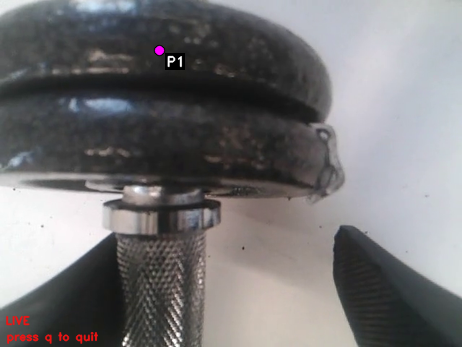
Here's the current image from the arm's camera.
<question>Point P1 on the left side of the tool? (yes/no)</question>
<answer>yes</answer>
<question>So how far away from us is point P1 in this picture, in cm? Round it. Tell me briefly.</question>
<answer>Roughly 6 centimetres.</answer>
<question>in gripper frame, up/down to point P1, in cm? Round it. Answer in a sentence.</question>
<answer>That's 7 centimetres up, gripper frame.</answer>
